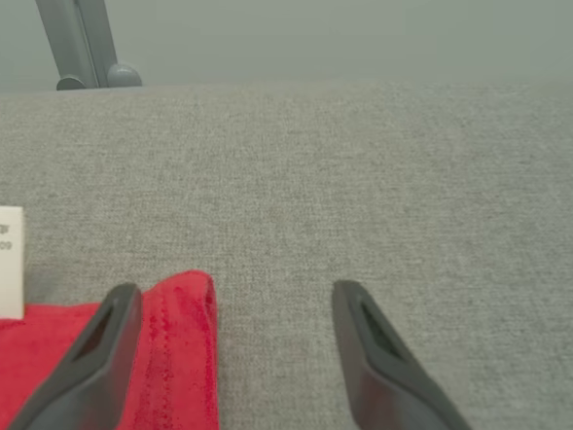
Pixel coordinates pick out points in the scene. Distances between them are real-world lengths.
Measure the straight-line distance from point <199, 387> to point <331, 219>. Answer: about 8.4 centimeters
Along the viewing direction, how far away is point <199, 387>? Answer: about 11.7 centimeters
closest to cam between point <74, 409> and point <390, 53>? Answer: point <74, 409>
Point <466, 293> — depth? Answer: about 15.6 centimeters
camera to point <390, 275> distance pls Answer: about 15.9 centimeters
